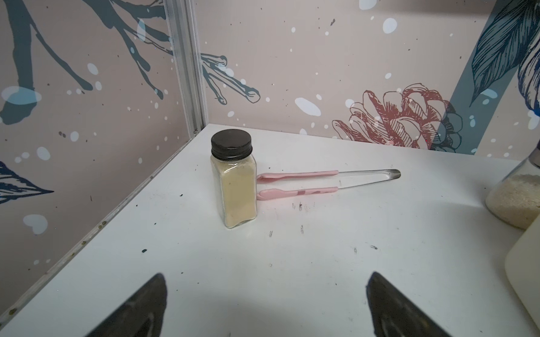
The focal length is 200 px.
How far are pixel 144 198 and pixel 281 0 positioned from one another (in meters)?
0.400

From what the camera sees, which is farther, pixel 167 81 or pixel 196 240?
pixel 167 81

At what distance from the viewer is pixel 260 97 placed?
47.3 cm

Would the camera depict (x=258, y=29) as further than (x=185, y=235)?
Yes

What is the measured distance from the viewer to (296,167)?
359mm

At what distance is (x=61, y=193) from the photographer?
25.3 centimetres

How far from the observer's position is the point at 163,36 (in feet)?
1.263

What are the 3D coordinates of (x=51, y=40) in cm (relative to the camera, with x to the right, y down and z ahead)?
(-24.6, -13.6, 22.2)

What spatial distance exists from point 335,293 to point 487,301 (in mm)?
140

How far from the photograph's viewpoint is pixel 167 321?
0.173m

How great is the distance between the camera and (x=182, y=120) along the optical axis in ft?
1.573

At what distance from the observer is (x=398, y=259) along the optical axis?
224 mm

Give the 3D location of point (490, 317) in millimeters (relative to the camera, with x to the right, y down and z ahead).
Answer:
(193, 122, 185)

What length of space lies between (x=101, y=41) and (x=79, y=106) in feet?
0.304

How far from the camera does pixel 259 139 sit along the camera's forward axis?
435 millimetres

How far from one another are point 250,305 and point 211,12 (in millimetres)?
473

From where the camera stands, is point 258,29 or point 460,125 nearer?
point 258,29

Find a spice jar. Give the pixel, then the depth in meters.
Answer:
(233, 182), 0.214 meters
